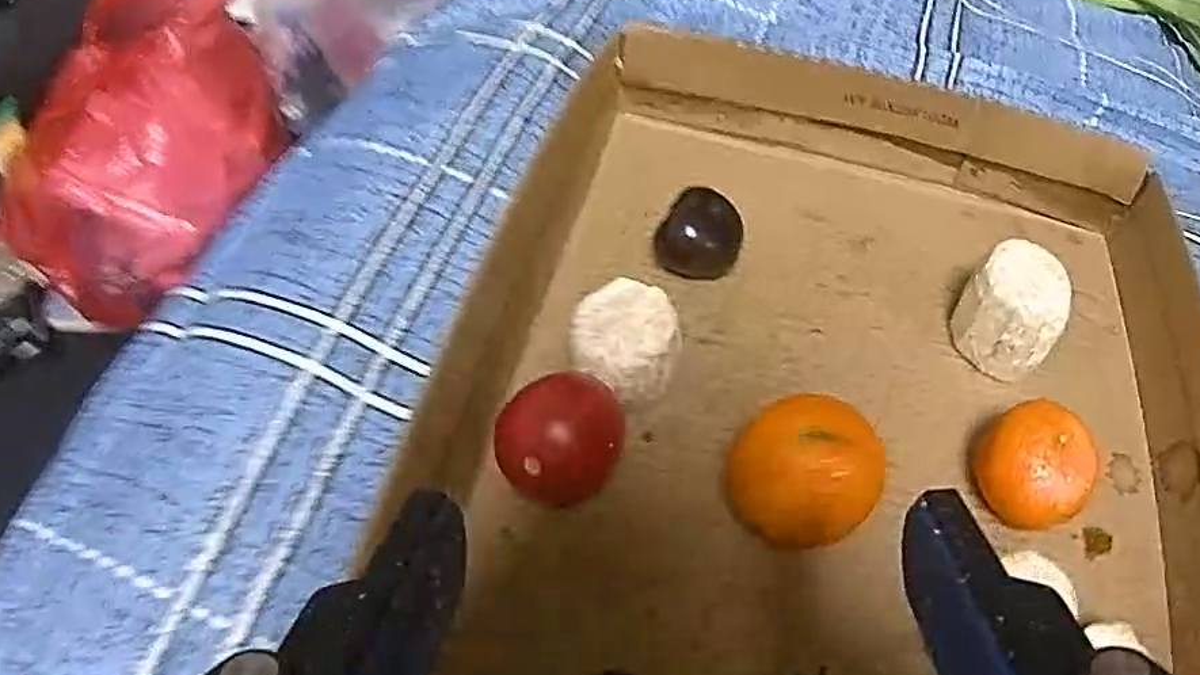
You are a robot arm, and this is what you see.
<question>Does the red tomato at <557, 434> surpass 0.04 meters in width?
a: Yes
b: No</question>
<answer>b</answer>
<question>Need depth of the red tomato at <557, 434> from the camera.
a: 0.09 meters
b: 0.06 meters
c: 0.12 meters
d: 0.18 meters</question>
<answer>d</answer>
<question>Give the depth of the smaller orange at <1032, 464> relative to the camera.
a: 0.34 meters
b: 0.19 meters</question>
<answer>b</answer>
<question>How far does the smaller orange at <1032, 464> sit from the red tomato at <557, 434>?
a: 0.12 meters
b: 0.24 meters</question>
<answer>a</answer>
